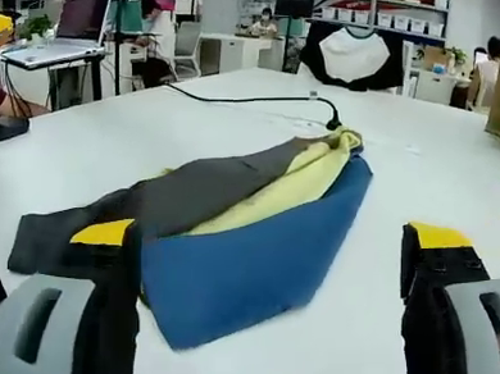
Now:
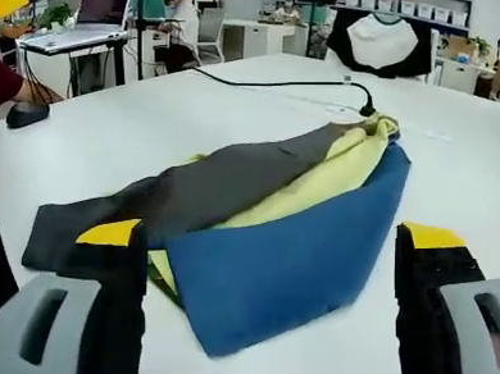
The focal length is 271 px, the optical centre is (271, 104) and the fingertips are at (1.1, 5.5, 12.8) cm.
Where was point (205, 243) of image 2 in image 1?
[171, 249]
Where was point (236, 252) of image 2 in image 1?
[199, 258]
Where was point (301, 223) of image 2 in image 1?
[261, 231]
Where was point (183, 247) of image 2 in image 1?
[151, 253]
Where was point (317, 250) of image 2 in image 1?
[272, 256]
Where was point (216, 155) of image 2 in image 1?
[183, 169]
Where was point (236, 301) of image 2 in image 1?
[199, 302]
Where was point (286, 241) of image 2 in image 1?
[246, 248]
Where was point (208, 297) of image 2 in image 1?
[173, 298]
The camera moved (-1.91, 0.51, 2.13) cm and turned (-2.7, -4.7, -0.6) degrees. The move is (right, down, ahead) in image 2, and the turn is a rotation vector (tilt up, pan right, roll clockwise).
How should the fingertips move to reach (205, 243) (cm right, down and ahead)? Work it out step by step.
Match in image 1: (171, 249)
Lens distortion: too large to triangulate
Depth by eye ~ 16.5 cm
Right of the camera ~ -4.6 cm
Down from the camera ~ 9.6 cm
From the fingertips = (right, down, depth) - fingertips = (-4.6, 9.6, 16.5) - (1.1, 5.5, 12.8) = (-5.7, 4.1, 3.7) cm
Between the fingers? no
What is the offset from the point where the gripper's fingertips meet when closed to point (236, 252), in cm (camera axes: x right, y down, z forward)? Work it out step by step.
Match in image 1: (199, 258)
Lens distortion: too large to triangulate
Depth by eye ~ 16.6 cm
Right of the camera ~ -2.4 cm
Down from the camera ~ 10.3 cm
From the fingertips = (right, down, depth) - fingertips = (-2.4, 10.3, 16.6) - (1.1, 5.5, 12.8) = (-3.5, 4.8, 3.8) cm
Between the fingers? no
